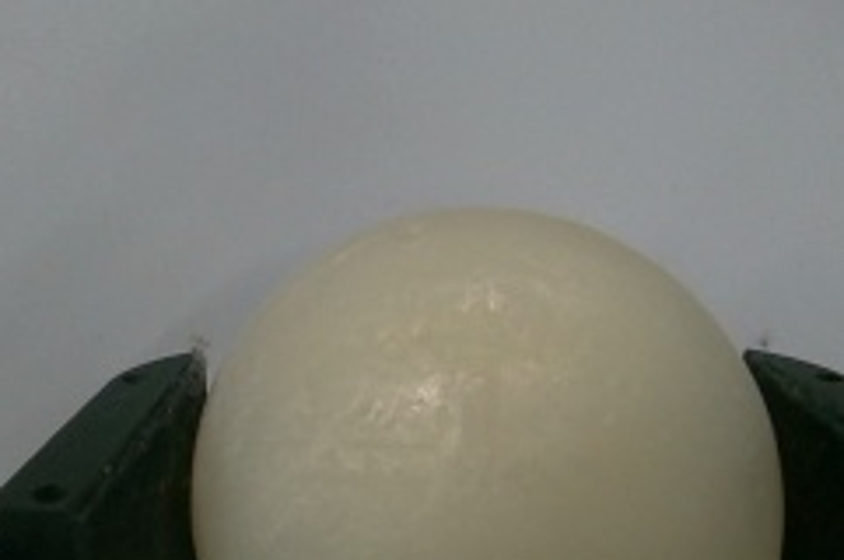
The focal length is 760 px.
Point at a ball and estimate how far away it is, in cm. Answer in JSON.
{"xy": [488, 505], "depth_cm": 7.0}
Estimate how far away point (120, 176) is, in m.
0.134
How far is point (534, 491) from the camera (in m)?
0.070
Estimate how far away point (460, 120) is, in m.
0.137
